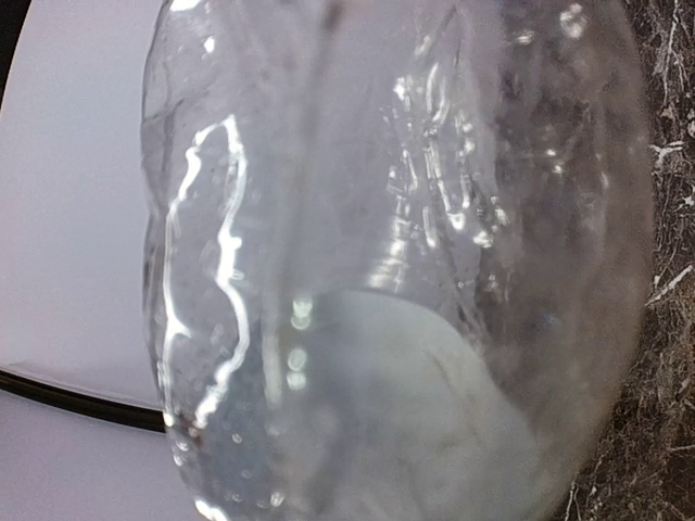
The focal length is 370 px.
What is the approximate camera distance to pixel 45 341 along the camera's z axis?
53.9cm

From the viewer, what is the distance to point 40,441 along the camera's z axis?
42.7 cm

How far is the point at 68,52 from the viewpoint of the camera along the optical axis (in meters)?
0.472

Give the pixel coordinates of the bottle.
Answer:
(380, 271)

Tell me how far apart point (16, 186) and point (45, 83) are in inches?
7.65

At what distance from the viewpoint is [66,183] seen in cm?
51.1

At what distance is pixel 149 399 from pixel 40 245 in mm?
342

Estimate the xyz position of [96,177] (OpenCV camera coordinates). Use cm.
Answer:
(-40.3, -14.1, 51.9)

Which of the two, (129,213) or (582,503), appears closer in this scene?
(582,503)

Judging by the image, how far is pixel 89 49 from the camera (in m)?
0.480

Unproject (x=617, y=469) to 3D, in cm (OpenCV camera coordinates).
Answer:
(27.1, 20.1, 25.1)

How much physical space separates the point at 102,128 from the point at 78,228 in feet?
0.568

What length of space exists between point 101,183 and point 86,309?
0.720 feet

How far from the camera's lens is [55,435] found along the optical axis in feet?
1.497

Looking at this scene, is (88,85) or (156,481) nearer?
(156,481)

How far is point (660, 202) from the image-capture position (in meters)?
0.256

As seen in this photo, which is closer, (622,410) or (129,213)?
(622,410)

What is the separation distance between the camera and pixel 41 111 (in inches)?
18.90
